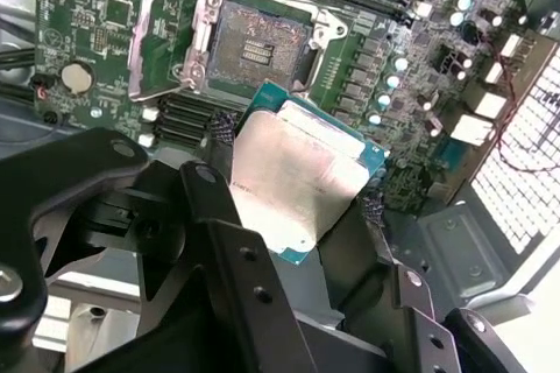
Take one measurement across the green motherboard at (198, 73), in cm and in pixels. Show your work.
True size ≈ 29.5 cm
Opposite edges: (37, 73), (474, 73)
Size in pixels = 474 - 37 = 437 px
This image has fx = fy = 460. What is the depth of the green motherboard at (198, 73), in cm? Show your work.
Depth = focal length * true size / size in pixels = 460 * 29.5 / 437 = 31.1 cm
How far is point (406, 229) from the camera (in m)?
0.334
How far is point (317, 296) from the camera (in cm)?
26.9
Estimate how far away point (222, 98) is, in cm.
32.2
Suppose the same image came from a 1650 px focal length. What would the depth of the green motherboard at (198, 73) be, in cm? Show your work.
Depth = focal length * true size / size in pixels = 1650 * 29.5 / 437 = 111.4 cm
